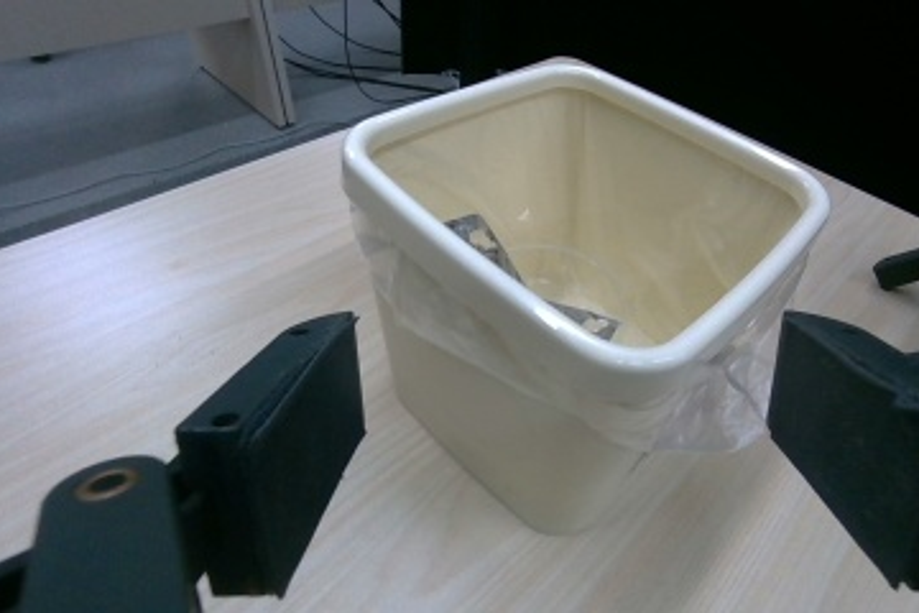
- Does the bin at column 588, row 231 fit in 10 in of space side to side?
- Yep.
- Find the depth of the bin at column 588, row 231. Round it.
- 34 cm.
